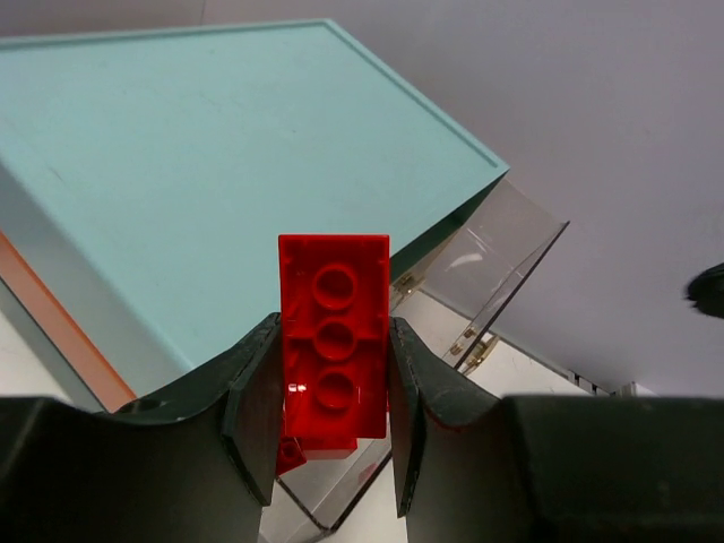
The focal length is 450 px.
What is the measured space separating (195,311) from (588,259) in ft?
1.68

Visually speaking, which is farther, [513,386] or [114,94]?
[513,386]

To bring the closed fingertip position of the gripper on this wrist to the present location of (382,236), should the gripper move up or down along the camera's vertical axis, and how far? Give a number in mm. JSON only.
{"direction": "up", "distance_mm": 28}

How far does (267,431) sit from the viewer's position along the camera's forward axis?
10.8cm

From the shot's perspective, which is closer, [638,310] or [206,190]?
[206,190]

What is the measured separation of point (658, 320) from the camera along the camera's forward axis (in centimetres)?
57.2

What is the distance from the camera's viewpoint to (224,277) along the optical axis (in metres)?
0.21

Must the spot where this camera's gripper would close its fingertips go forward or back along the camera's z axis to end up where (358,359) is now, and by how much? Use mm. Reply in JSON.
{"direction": "back", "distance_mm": 21}

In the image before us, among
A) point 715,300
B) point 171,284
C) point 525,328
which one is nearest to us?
point 715,300

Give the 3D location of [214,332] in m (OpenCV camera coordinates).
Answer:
(-0.059, 0.024, 0.187)

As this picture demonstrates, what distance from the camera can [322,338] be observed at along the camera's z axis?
0.13m

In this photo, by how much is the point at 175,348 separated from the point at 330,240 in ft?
0.30

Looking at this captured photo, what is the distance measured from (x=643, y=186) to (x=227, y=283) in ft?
1.56

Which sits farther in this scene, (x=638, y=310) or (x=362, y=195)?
(x=638, y=310)

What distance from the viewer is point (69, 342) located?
0.876ft

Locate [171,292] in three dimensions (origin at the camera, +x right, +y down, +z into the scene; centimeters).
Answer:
(-7.9, 0.7, 19.1)

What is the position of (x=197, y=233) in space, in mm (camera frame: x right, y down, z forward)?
(-76, -21, 217)

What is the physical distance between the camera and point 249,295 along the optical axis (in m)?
0.21

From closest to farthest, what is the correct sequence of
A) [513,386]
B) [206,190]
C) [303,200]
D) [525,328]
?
[206,190] → [303,200] → [513,386] → [525,328]

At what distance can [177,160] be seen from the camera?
9.55 inches

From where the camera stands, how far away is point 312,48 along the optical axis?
0.39 metres

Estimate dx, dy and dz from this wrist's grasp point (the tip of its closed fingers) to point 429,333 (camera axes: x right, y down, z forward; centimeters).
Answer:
(10.0, 5.5, 40.7)

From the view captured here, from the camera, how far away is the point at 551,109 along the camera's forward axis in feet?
1.52

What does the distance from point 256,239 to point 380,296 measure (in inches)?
4.79

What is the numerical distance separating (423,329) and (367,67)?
308 mm

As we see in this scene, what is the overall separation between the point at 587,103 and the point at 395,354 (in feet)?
1.49

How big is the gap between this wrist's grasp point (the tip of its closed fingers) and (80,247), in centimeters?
12.1
